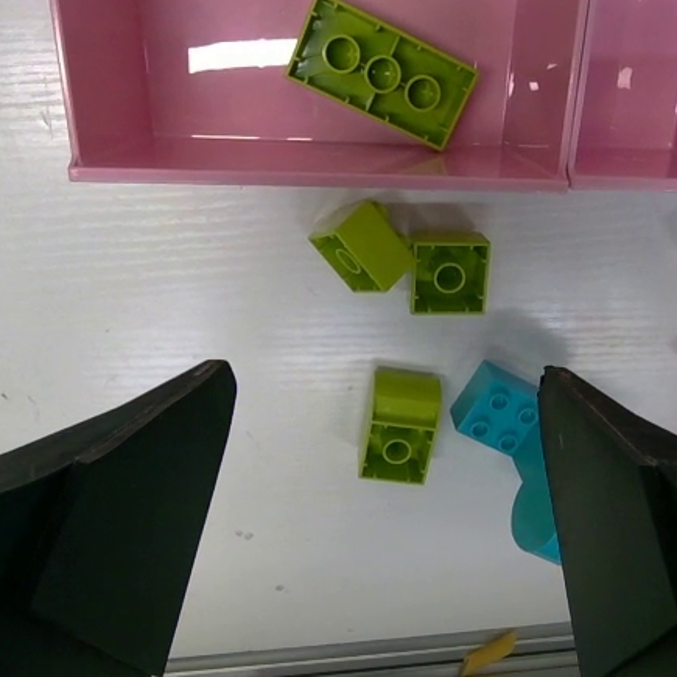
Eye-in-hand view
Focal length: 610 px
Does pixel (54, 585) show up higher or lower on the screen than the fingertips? lower
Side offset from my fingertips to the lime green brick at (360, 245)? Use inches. 0.4 left
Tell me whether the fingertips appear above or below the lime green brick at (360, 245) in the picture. below
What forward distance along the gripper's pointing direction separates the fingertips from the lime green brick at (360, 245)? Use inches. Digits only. 3.4
